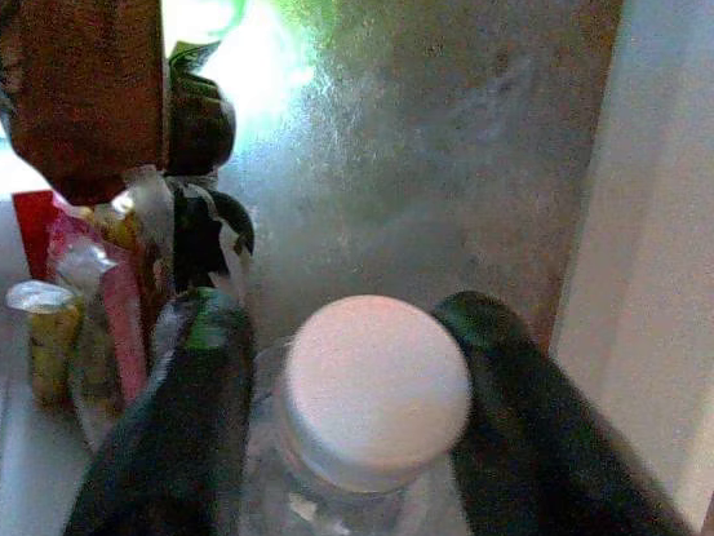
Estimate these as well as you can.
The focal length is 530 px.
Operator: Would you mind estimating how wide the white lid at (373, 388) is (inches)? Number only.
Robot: 1.2
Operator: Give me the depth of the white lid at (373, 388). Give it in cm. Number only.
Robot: 7.9
